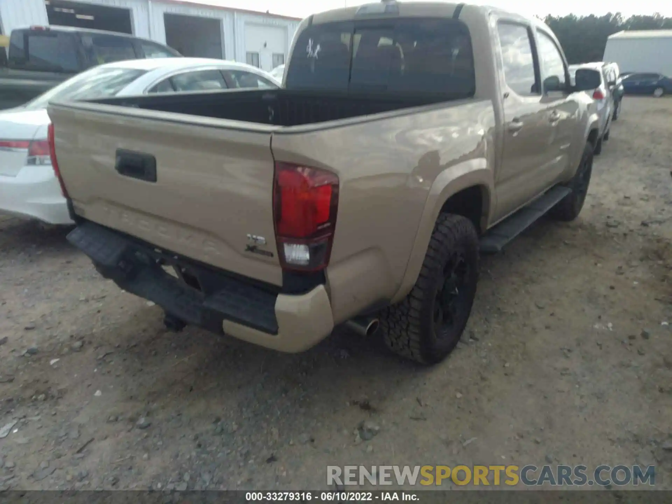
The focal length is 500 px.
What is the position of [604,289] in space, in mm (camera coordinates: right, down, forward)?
(2188, 304, 4086)

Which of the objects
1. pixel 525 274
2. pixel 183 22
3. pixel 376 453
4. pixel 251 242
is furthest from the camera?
pixel 183 22

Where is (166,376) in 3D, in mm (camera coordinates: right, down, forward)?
(-1002, 735, 2959)

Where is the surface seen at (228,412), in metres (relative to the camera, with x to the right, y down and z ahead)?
(-0.58, 0.86, 2.67)

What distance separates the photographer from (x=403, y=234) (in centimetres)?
239

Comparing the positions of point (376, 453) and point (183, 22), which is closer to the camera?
point (376, 453)

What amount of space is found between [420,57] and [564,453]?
2.49 metres

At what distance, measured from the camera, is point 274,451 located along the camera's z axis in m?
2.44

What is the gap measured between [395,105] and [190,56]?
21.0 m

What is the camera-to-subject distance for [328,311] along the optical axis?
2.11 metres

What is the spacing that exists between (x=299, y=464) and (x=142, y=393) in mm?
1044

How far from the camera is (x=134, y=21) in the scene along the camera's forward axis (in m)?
16.5

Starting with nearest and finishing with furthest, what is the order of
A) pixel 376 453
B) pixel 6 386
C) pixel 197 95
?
pixel 376 453, pixel 6 386, pixel 197 95

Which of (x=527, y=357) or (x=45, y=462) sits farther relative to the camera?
(x=527, y=357)

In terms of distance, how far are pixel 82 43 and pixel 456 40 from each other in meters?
6.54

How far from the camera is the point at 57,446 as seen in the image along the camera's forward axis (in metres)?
2.45

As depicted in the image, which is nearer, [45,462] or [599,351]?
[45,462]

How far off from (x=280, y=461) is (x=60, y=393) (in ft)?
4.50

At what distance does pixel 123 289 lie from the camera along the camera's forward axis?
275 cm

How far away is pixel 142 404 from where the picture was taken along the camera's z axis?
2.73 metres

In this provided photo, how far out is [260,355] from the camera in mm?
3146

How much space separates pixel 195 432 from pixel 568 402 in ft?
6.59

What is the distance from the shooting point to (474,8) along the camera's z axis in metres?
3.16
